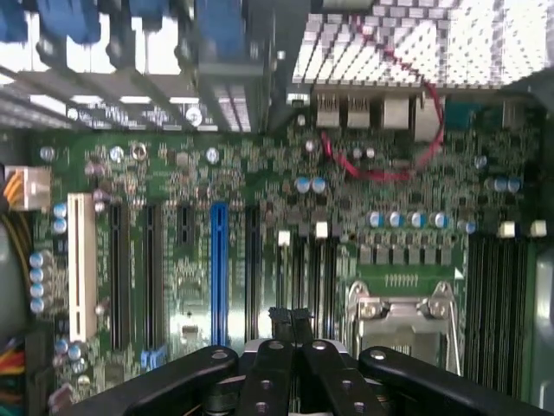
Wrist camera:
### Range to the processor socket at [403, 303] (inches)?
8.5 inches

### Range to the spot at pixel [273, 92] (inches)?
7.3 inches

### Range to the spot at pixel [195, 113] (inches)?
6.4 inches

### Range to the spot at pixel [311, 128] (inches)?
8.4 inches

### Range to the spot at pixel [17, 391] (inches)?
7.4 inches

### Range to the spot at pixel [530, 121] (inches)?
8.7 inches

